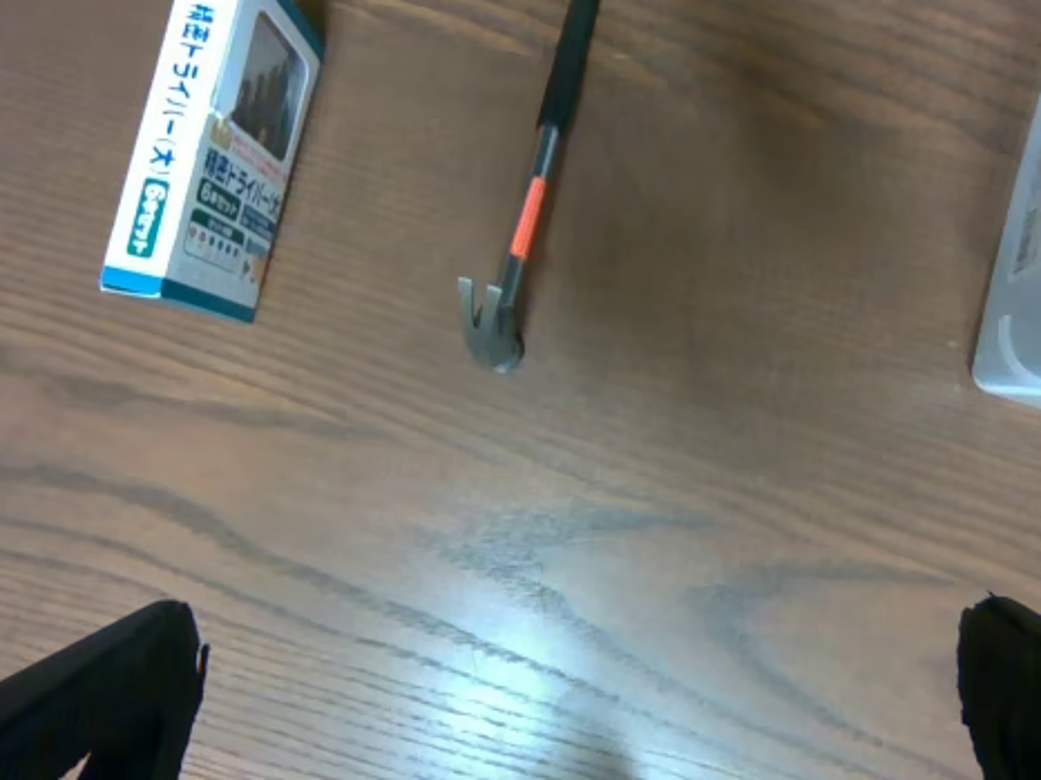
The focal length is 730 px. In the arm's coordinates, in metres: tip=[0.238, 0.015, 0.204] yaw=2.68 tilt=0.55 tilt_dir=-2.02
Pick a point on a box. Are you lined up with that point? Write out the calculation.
Box: pixel (242, 52)
Spot straight below the gripper: (601, 508)
Error right in the image ≈ -0.132 m
Error up in the image ≈ 0.168 m
Image right, in the arm's axes = (cos(yaw), sin(yaw)) = (cos(2.68), sin(2.68)) = (-0.895, 0.445)
Image up, in the arm's axes = (-sin(yaw), cos(yaw)) = (-0.445, -0.895)
Move = error right × image right + error up × image up = -0.132 × (-0.895, 0.445) + 0.168 × (-0.445, -0.895) = (0.043, -0.209) m
Target = tip + move = (0.238, 0.015) + (0.043, -0.209) = (0.281, -0.194) m
Distance to move = √(0.043² + (-0.209)²) = 0.213 m
Lined up (within 0.02 m)? 0.213 ≥ 0.02, so no
